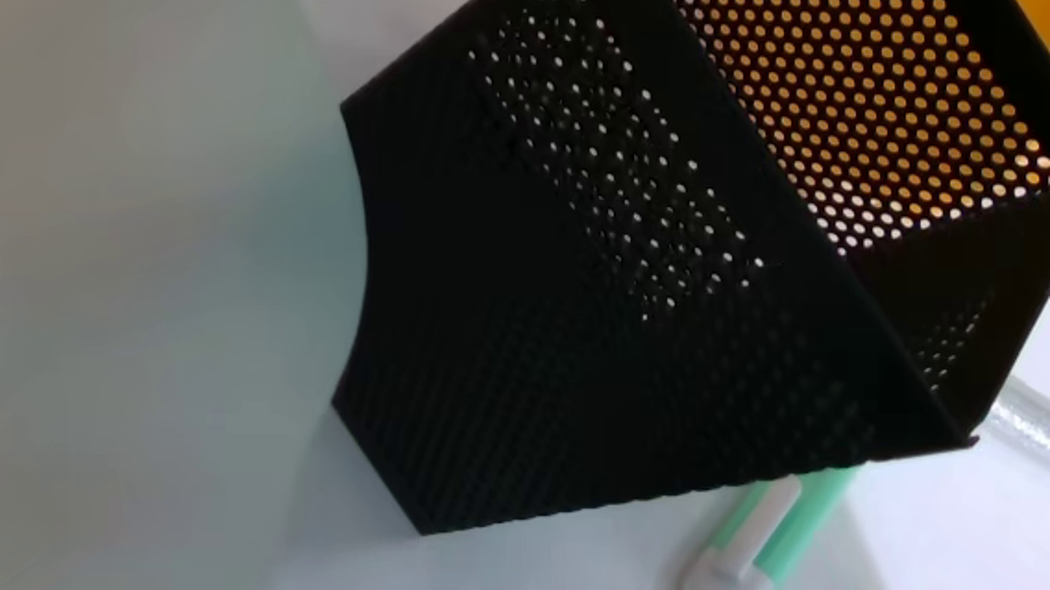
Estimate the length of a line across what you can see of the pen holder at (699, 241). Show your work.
Physical size ≈ 12.8 cm
Opposite edges: (358, 444), (1024, 16)
Size in pixels = sqrt((1024 - 358)^2 + (444 - 16)^2) = 792 px
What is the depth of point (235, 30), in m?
0.218
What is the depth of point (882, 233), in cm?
19.5
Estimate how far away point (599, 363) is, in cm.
15.1
